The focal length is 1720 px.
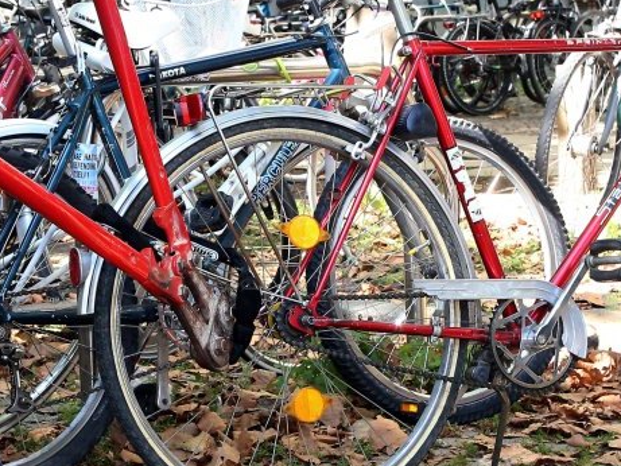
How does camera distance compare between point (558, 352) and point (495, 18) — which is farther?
point (495, 18)

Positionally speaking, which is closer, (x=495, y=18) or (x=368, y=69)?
(x=368, y=69)

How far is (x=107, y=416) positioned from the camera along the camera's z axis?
412cm

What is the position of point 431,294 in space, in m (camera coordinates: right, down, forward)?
(0.27, 0.14, 3.98)

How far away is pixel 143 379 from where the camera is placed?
12.7ft

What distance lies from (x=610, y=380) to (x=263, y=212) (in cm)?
167

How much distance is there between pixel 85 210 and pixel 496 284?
3.13ft

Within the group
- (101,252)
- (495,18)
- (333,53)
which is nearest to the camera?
(101,252)

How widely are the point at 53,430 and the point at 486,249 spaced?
3.76 ft

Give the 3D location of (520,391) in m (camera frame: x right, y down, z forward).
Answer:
(0.50, 0.38, 4.23)

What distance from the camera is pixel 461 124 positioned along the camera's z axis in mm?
4604

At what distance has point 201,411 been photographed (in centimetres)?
415

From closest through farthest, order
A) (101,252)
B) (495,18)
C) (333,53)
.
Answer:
(101,252) → (333,53) → (495,18)

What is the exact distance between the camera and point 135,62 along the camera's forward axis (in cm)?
425

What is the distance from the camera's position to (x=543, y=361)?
426cm

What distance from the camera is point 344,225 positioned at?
4007mm

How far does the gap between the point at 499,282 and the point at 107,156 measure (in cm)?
104

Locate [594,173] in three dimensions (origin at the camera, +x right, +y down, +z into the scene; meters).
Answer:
(1.12, -0.24, 6.94)

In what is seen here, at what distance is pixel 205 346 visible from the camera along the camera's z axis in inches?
152

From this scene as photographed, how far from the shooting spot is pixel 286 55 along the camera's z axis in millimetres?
4427

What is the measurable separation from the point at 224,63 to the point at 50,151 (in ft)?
1.57

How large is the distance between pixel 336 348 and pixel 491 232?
53 centimetres

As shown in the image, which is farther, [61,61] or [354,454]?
[61,61]
